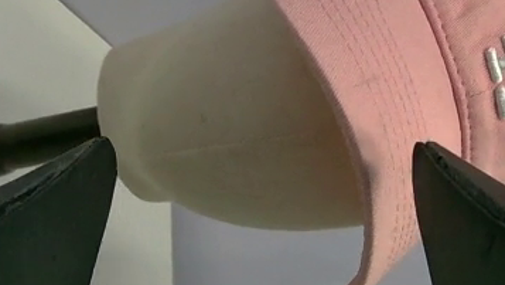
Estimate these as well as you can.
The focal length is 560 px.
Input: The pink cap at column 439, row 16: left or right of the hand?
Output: I'd say right.
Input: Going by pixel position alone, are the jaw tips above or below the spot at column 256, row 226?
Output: In the 2D image, the jaw tips are above the spot at column 256, row 226.
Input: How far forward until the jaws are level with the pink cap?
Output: Around 62mm to go.
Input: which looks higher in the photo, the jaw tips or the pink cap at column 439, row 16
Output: The pink cap at column 439, row 16 is higher in the photo.
